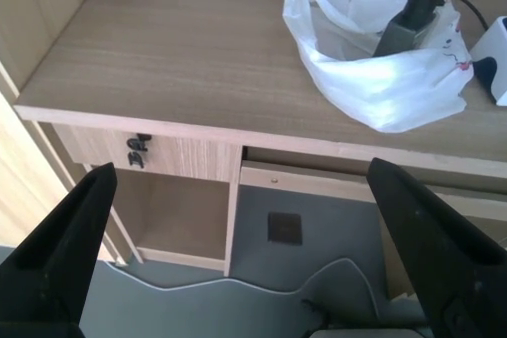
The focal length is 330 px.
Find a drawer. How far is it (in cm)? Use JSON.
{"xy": [188, 158], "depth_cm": 50.7}
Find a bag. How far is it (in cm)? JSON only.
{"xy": [395, 91], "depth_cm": 36.6}
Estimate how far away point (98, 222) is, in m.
0.11
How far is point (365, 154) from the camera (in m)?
0.42
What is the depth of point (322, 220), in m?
1.12
